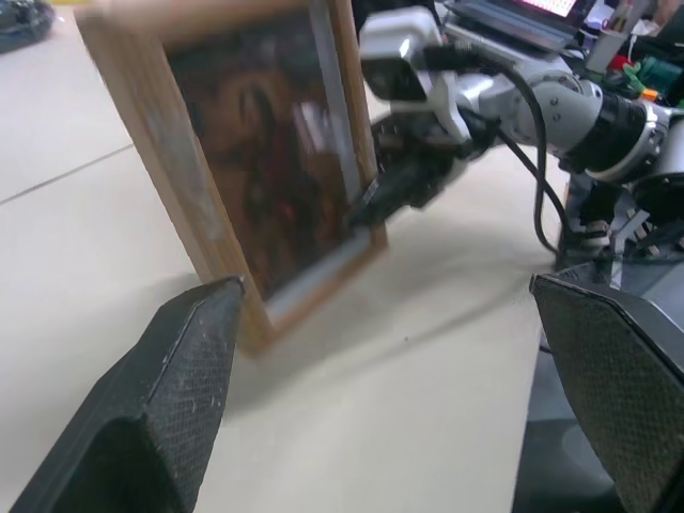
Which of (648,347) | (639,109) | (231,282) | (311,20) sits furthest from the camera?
(639,109)

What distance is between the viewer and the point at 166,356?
0.206 ft

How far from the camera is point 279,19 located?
0.652 ft

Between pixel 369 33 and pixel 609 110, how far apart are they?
0.602 feet

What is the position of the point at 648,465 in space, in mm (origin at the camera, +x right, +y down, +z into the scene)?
(47, 32, 64)

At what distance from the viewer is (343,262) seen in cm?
27.6

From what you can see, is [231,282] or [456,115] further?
[456,115]

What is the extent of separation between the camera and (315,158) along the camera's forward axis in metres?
0.236

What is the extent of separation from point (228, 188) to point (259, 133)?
0.032m

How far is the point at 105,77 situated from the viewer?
0.161 metres

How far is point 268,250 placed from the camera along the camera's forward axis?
232 mm

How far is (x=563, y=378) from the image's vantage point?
0.088m

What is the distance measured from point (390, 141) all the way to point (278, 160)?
9.6cm

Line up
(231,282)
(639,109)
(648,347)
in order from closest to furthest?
1. (648,347)
2. (231,282)
3. (639,109)

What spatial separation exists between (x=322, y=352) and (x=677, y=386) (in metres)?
0.230

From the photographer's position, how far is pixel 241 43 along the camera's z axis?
0.615 feet

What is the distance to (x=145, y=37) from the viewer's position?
0.155m

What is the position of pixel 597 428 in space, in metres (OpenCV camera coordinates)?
(0.046, 0.031, 0.075)

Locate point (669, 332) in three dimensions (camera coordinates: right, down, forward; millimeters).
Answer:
(51, 12, 65)

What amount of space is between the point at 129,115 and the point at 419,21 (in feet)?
0.533

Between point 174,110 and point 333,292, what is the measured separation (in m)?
0.148

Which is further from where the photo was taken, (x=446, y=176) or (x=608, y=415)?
(x=446, y=176)

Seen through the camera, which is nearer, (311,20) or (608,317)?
(608,317)
